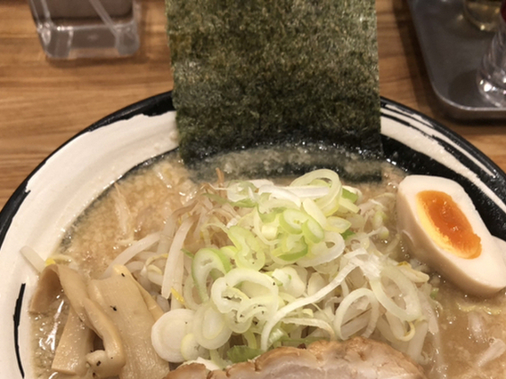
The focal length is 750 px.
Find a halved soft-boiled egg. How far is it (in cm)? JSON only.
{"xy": [450, 234], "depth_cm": 28.8}
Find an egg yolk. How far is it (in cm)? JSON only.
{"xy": [447, 224], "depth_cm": 29.0}
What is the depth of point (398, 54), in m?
0.379
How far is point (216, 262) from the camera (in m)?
0.265
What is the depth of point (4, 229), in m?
0.280
